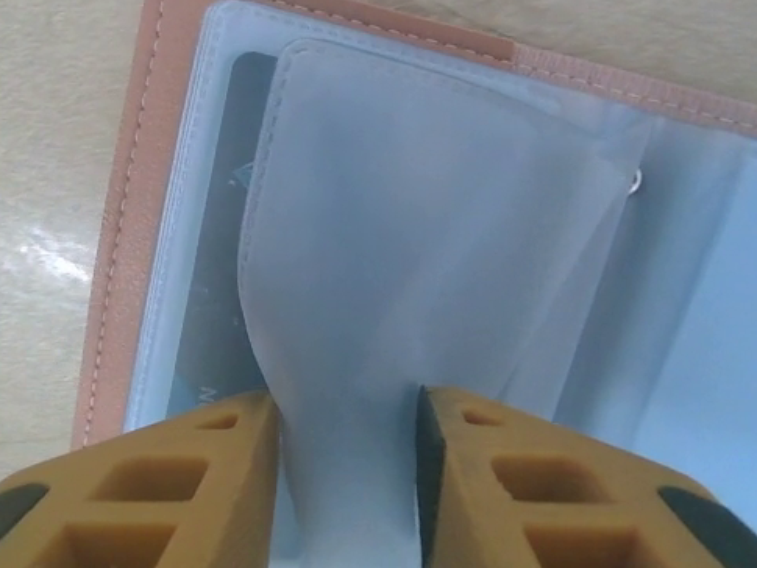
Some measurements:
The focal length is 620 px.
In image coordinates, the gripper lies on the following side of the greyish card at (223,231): right.
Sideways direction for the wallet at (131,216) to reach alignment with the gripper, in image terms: right.
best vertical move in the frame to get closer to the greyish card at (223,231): up
